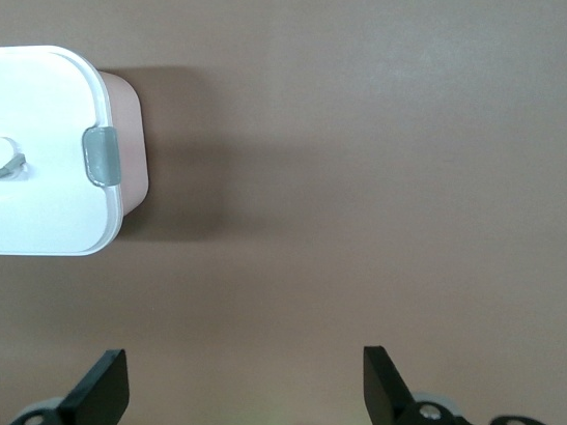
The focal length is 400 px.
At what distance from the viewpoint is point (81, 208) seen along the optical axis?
456mm

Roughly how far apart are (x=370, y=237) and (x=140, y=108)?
0.376 metres

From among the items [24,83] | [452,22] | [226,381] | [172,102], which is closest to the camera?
[24,83]

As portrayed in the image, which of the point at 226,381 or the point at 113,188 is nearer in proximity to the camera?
the point at 113,188

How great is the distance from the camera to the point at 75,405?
11.2cm

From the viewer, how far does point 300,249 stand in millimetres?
598

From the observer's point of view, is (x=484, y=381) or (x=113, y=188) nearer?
(x=113, y=188)

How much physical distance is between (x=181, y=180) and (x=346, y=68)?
28.1 centimetres

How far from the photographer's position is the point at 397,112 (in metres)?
0.526

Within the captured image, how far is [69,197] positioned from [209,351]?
35.4 cm

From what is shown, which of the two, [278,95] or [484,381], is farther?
[484,381]

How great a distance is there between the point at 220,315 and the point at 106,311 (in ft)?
0.664

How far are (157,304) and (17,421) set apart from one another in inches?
22.87

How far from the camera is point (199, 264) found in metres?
0.627

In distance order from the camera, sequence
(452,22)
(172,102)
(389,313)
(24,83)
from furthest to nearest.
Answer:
(389,313) > (172,102) > (452,22) > (24,83)

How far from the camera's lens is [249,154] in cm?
56.8

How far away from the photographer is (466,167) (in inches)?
21.05

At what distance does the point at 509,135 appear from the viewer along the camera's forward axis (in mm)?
517

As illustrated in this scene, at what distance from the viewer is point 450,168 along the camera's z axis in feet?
1.764

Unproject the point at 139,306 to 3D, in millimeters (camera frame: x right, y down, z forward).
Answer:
(-241, 157, 664)

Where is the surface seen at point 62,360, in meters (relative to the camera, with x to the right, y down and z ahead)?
(-0.403, 0.270, 0.718)

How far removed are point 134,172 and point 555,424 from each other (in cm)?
72.7

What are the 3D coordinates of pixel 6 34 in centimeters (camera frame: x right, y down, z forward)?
(-40.1, -25.8, 56.3)
